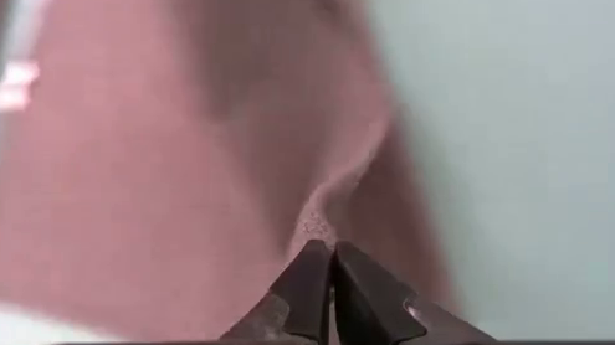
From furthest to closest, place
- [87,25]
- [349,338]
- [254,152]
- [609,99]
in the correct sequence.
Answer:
[87,25]
[254,152]
[609,99]
[349,338]

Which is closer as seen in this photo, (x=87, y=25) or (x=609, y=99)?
(x=609, y=99)

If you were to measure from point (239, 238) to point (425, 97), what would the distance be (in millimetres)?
156

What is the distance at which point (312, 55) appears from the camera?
0.958 feet

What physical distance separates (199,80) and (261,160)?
0.308ft

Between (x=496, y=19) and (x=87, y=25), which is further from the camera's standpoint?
(x=87, y=25)

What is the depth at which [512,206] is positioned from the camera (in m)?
0.21

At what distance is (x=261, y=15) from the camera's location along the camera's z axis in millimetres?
312

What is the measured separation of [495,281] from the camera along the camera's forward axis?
0.20 m

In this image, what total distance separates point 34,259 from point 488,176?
0.37 metres

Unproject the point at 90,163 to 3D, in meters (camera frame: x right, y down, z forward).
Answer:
(-0.194, -0.008, 0.350)

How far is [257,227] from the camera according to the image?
280 millimetres

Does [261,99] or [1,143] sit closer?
[261,99]

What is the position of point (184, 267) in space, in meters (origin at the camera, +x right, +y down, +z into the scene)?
(-0.091, 0.070, 0.290)

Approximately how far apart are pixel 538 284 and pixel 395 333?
17.3 centimetres

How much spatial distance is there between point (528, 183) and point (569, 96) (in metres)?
0.05

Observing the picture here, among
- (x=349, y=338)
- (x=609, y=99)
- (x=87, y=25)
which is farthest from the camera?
(x=87, y=25)

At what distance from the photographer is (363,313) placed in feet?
0.24

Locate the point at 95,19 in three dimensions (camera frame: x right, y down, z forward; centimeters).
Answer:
(-21.2, -15.3, 39.7)

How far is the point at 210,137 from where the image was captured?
312mm

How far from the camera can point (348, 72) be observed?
0.28m

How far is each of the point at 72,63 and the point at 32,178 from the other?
11.9 cm

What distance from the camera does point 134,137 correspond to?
1.115ft
